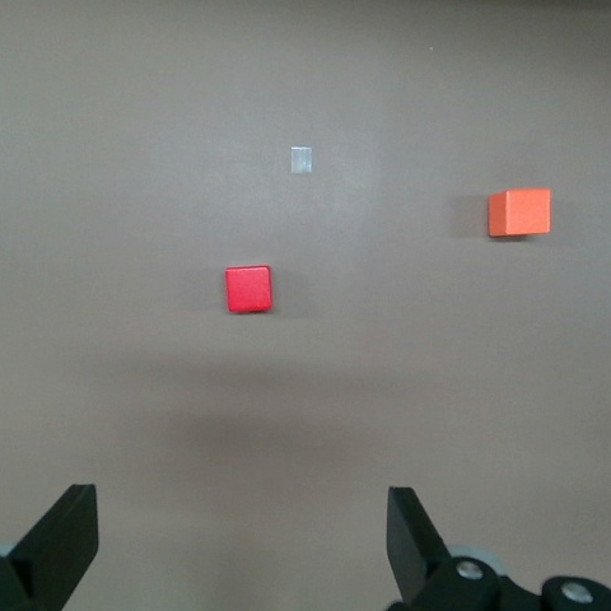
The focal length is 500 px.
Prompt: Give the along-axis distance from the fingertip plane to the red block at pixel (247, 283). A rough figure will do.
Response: Roughly 40 cm ahead of the tips.

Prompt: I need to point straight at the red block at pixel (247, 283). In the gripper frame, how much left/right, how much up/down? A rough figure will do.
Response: It's 2 cm left and 6 cm up.

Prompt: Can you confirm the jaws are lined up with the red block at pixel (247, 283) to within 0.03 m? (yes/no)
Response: No

